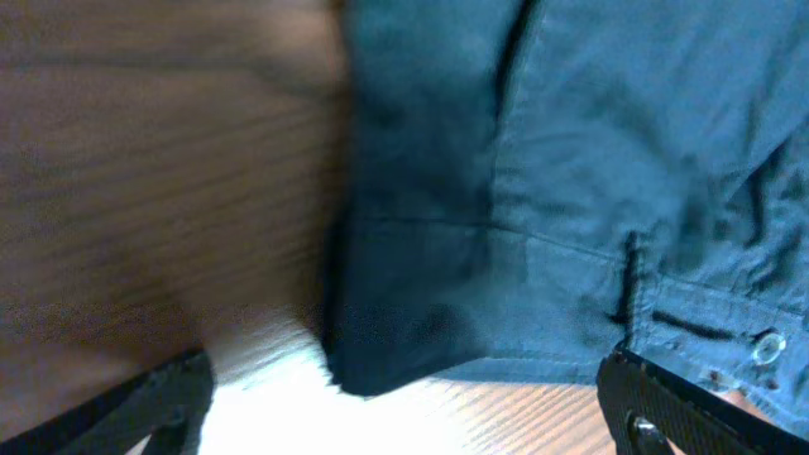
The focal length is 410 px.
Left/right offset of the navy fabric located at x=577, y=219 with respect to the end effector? Looks like 6.0 cm to the right.
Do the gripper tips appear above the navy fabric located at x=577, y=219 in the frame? No.
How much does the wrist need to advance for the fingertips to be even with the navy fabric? About 6.0 cm, forward only.
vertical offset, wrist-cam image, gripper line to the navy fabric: 1.2 cm up relative to the gripper axis.
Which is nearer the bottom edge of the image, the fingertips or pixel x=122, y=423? Pixel x=122, y=423 is closer to the bottom edge than the fingertips.
